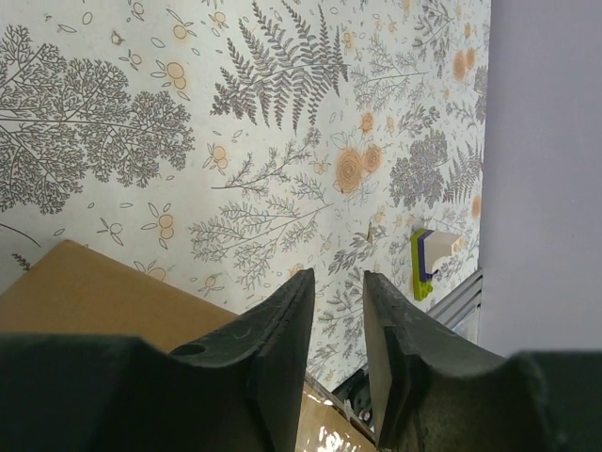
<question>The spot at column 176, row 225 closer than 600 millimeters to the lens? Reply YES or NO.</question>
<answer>YES</answer>
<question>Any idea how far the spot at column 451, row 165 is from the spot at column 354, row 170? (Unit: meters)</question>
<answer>0.234 meters</answer>
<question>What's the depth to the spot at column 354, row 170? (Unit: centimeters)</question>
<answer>41.2 centimeters</answer>
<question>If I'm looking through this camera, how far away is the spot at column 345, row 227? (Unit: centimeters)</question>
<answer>41.5 centimeters</answer>
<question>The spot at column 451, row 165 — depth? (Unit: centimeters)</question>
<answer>57.5 centimeters</answer>
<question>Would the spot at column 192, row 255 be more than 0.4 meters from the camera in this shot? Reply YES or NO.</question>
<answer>NO</answer>
